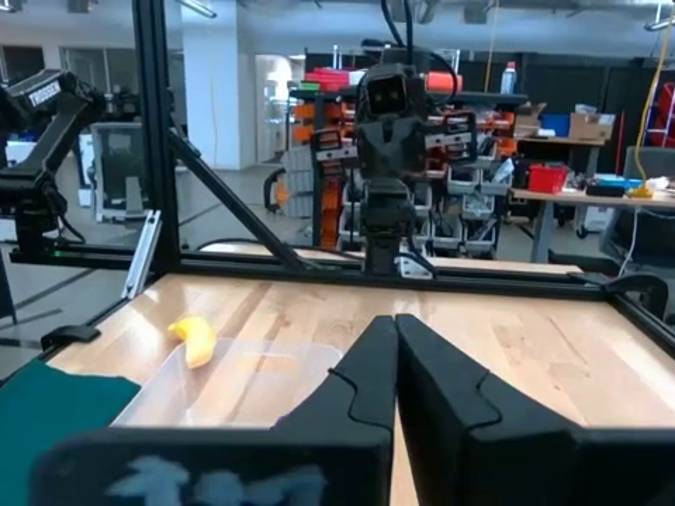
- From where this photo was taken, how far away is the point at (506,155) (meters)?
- Approx. 2.185 m.
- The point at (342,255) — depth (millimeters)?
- Approx. 874 mm.
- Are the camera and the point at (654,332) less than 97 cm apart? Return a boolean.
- True
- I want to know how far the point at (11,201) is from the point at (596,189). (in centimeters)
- Approx. 239.7 cm.
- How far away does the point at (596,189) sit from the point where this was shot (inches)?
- Approx. 89.2 in.
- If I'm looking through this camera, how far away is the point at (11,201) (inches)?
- Approx. 28.8 in.
